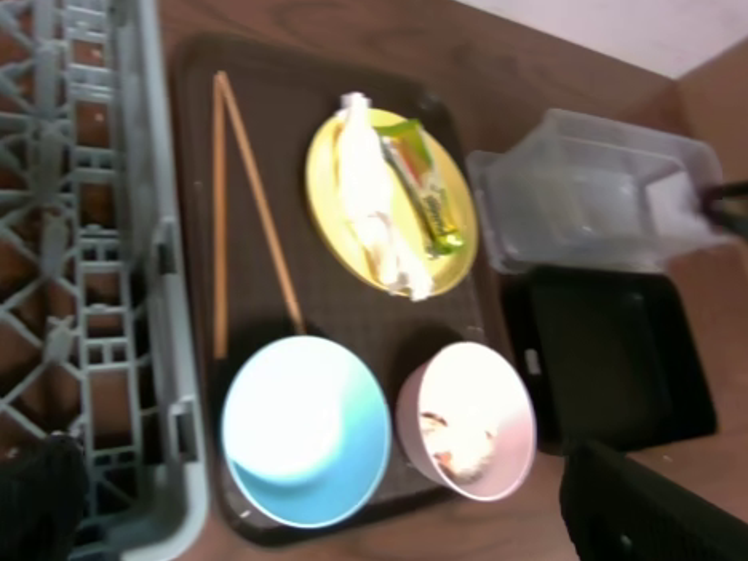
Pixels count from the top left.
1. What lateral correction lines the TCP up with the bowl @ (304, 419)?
0.4 inches left.
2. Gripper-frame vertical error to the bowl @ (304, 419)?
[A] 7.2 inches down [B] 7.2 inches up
A
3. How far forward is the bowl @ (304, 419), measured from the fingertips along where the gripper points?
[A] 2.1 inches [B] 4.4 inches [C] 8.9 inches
C
